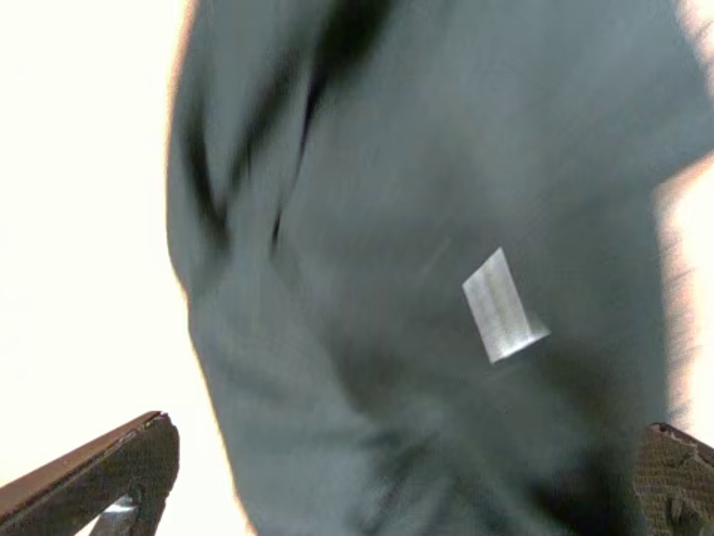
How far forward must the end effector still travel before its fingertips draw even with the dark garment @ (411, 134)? 0.146 m forward.
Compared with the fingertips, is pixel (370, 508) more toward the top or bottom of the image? Pixel (370, 508) is nearer the bottom of the image than the fingertips.
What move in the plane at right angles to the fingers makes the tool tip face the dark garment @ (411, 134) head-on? I'd say 0.001 m right and 0.032 m up.
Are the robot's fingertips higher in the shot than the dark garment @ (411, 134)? No.
